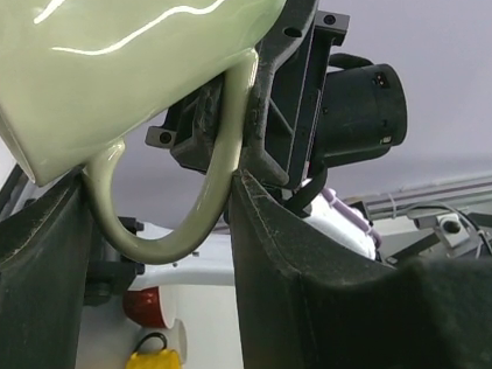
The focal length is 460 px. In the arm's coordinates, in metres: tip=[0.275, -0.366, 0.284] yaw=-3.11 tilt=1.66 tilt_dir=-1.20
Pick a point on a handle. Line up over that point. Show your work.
Handle: at (163, 250)
Spot straight below the gripper: (161, 176)
Error right in the picture ≈ 0.009 m
Error up in the picture ≈ -0.023 m
Picture right, in the arm's axes = (cos(yaw), sin(yaw)) = (cos(-3.11), sin(-3.11)) = (-1.000, -0.032)
Picture up, in the arm's axes = (-sin(yaw), cos(yaw)) = (0.032, -1.000)
Move = error right · picture right + error up · picture up = 0.009 · (-1.000, -0.032) + (-0.023) · (0.032, -1.000) = (-0.010, 0.023) m
New position = tip + move = (0.275, -0.366) + (-0.010, 0.023) = (0.265, -0.343) m
Distance to move = √((-0.010)² + 0.023²) = 0.025 m
Already lined up (within 0.02 m)? 0.025 ≥ 0.02, so no
